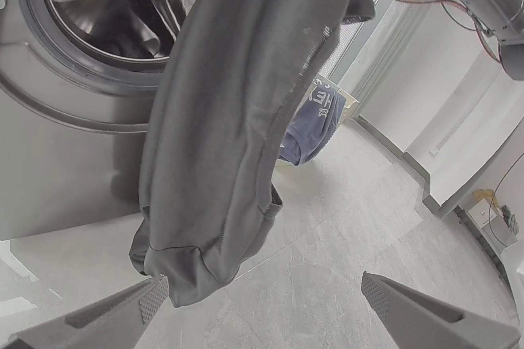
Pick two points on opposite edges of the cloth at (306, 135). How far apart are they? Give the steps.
True size ≈ 27.1 cm
Endpoints: (291, 163), (335, 88)
Size in the image = √((335 - 291)² + (163 - 88)²) = 87 px
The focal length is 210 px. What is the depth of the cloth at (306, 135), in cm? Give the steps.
Distance from the camera = focal length × true size / size in the image = 210 × 27.1 / 87 = 65.4 cm
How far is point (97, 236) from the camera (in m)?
0.343
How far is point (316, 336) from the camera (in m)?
0.394
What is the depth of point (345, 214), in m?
0.819
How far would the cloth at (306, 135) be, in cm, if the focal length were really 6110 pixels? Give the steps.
Distance from the camera = focal length × true size / size in the image = 6110 × 27.1 / 87 = 1903.2 cm
